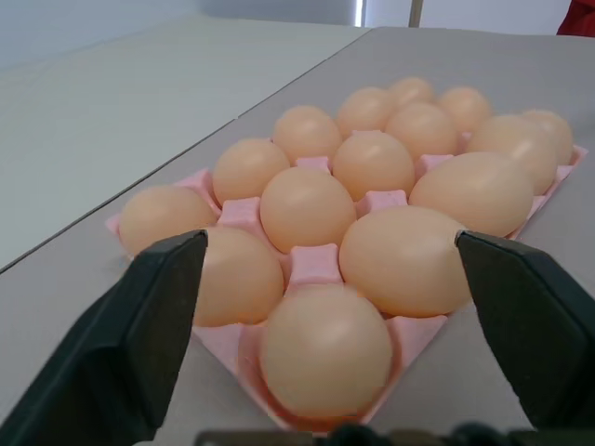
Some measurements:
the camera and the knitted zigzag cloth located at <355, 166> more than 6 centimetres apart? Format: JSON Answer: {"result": null}
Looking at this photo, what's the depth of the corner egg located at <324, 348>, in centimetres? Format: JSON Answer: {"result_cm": 9.6}
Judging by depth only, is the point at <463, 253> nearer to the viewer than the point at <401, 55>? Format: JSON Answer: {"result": true}
